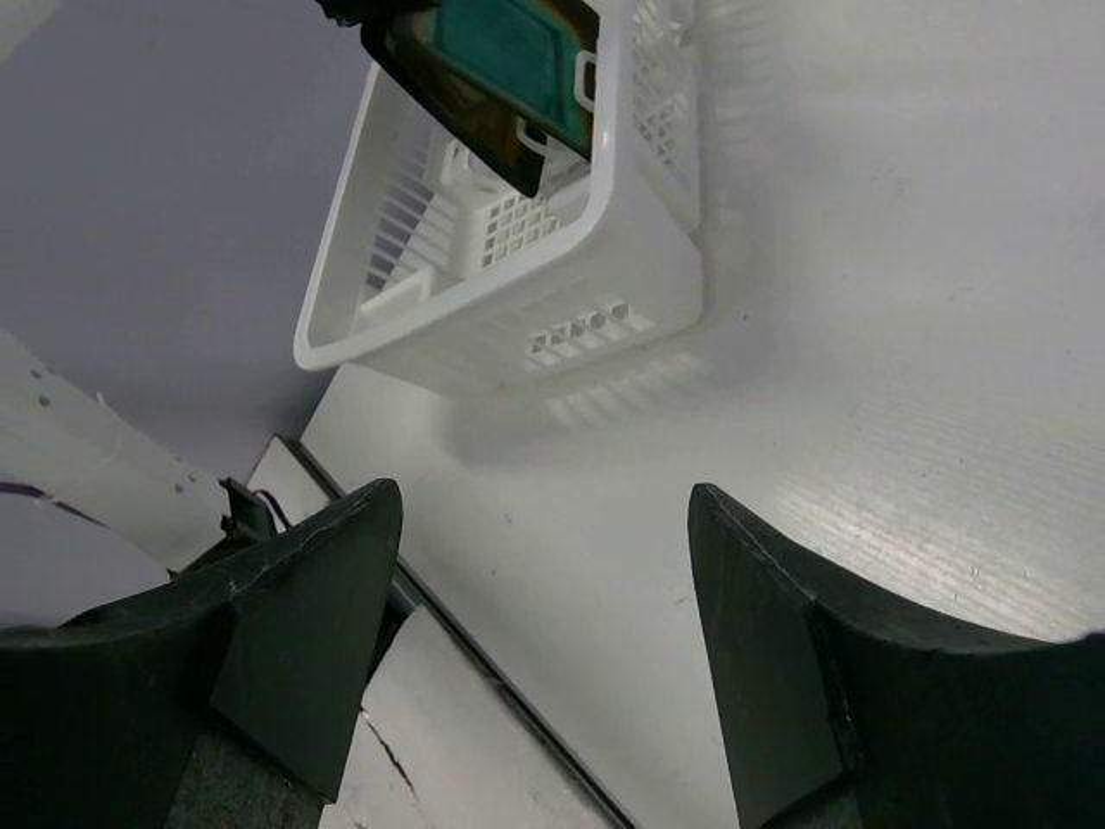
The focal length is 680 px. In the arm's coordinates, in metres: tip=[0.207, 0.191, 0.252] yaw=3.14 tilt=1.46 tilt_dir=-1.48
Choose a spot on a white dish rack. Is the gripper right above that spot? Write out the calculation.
White dish rack: at (442, 318)
Going straight down, the gripper lands at: (902, 664)
Offset right in the picture ≈ -0.164 m
Offset up in the picture ≈ 0.192 m
Picture right, in the arm's axes = (cos(yaw), sin(yaw)) = (cos(3.14), sin(3.14)) = (-1.000, 0.002)
Picture up, in the arm's axes = (-sin(yaw), cos(yaw)) = (-0.002, -1.000)
Move = offset right × picture right + offset up × picture up = -0.164 × (-1.000, 0.002) + 0.192 × (-0.002, -1.000) = (0.164, -0.192) m
New position = tip + move = (0.207, 0.191) + (0.164, -0.192) = (0.371, -0.001) m
Length of the move = √(0.164² + (-0.192)²) = 0.253 m
Lined up (within 0.02 m)? 0.253 ≥ 0.02, so no
